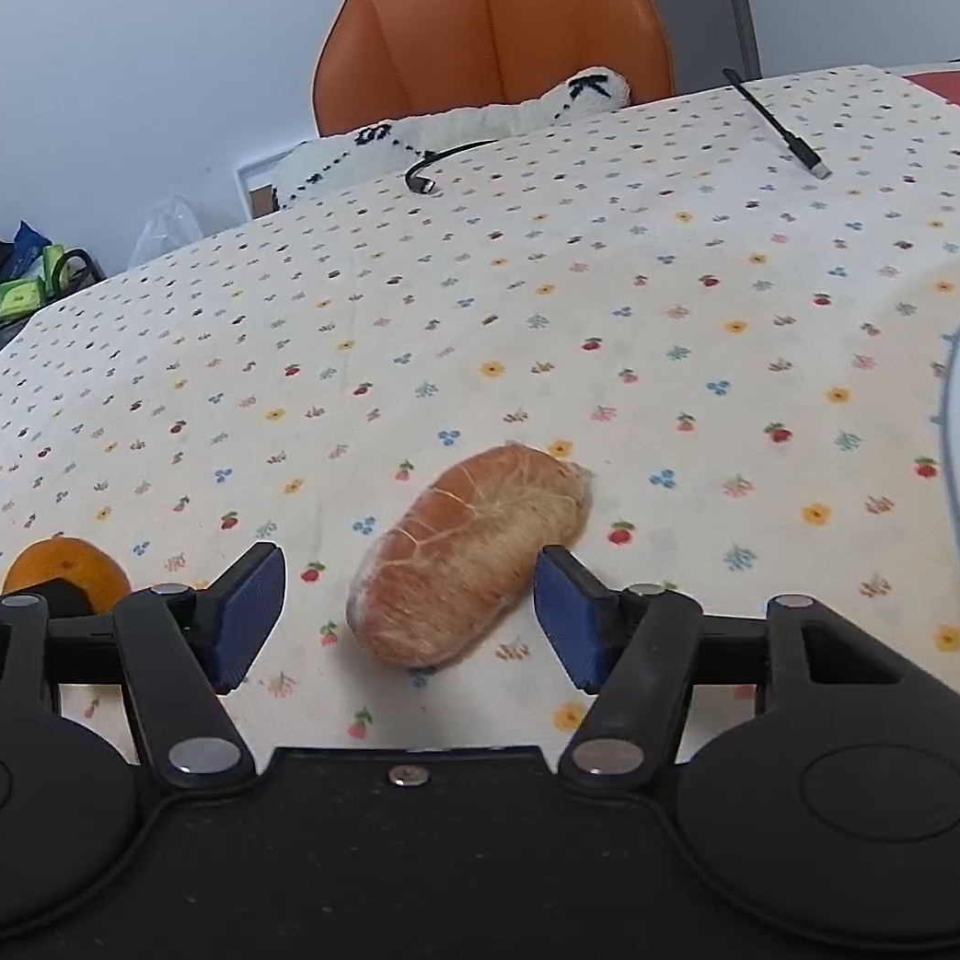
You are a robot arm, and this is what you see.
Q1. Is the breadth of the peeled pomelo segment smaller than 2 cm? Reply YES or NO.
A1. NO.

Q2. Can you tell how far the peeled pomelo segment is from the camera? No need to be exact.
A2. About 16 cm.

